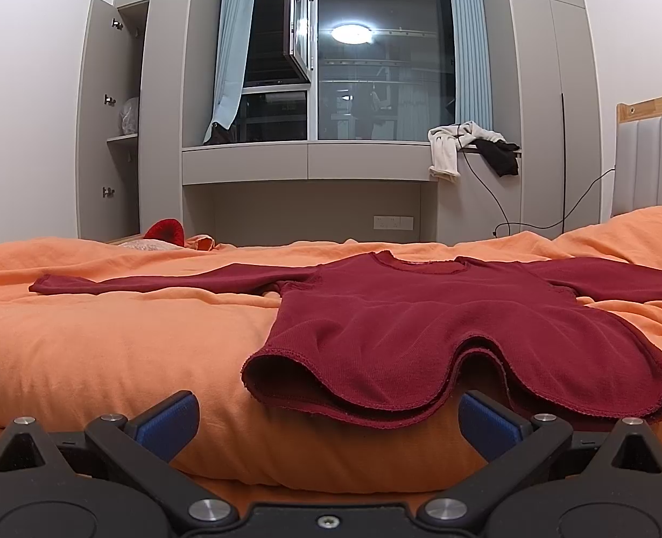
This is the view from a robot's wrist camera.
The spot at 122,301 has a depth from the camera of 42.9 centimetres.
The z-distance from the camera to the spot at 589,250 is 73.6 centimetres.
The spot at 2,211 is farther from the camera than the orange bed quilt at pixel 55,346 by 108.2 centimetres.
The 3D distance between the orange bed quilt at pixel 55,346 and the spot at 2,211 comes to 169.0 centimetres.
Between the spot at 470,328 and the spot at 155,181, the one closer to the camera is the spot at 470,328.
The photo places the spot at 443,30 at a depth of 266.4 centimetres.
